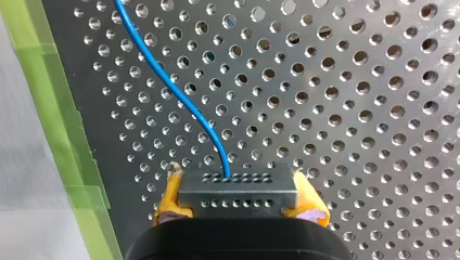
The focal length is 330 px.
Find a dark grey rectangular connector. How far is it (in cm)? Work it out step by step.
Pixel: (251, 195)
Edges: (179, 195), (296, 189)
Size in the image = √((296 - 179)² + (195 - 189)²) = 117 px
Physical size ≈ 4.0 cm
Depth = focal length × physical size / size in the image = 330 × 4.0 / 117 = 11.3 cm
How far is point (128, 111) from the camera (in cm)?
26.5
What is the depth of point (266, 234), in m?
0.08
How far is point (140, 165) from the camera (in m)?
0.28
